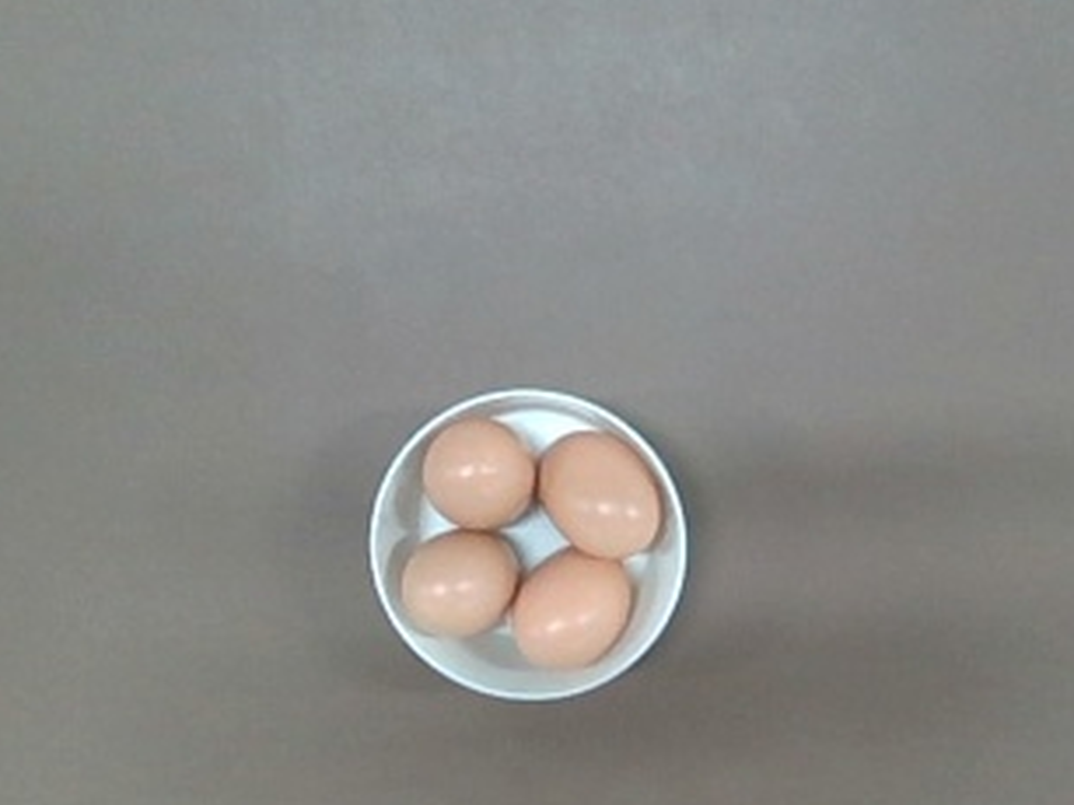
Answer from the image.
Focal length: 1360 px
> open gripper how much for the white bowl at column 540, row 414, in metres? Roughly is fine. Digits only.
0.12
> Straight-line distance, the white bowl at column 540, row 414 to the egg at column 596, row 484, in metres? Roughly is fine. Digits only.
0.05
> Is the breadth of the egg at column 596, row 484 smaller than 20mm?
Nope.
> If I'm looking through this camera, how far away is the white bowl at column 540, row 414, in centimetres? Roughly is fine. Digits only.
54
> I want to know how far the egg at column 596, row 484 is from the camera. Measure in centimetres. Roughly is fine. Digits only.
51
